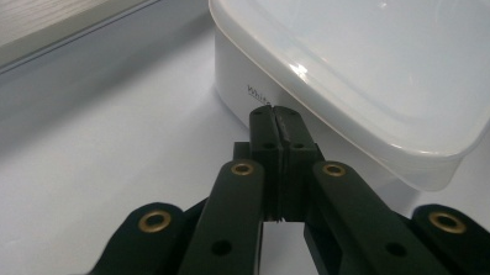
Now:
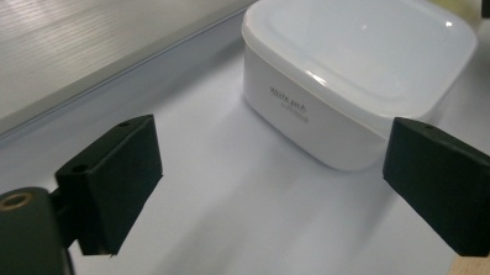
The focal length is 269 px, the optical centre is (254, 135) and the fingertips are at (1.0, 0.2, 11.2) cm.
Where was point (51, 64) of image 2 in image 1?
out of view
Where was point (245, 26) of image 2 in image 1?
out of view
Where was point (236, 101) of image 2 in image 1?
[207, 93]
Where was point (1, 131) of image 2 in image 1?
out of view
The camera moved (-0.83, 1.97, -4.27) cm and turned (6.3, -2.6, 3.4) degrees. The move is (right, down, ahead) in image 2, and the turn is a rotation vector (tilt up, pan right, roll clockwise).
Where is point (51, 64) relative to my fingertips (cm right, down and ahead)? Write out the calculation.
In image 1: out of view, so can't triangulate
Depth by eye ~ 17.8 cm
Right of the camera ~ -13.6 cm
Down from the camera ~ -4.8 cm
Offset = (right, down, depth) - fingertips = (-13.6, -4.8, 17.8) - (1.0, 0.2, 11.2) = (-14.6, -5.0, 6.6) cm
Between the fingers? no
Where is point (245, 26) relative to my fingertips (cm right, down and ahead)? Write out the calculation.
In image 1: out of view, so can't triangulate
Depth by eye ~ 14.4 cm
Right of the camera = (x - centre x) * depth / focal length = (245 - 254) * 14.4 / 269 = -0.5 cm
Down from the camera = (y - centre y) * depth / focal length = (26 - 135) * 14.4 / 269 = -5.8 cm
Offset = (right, down, depth) - fingertips = (-0.5, -5.8, 14.4) - (1.0, 0.2, 11.2) = (-1.5, -6.0, 3.2) cm
Between the fingers? no
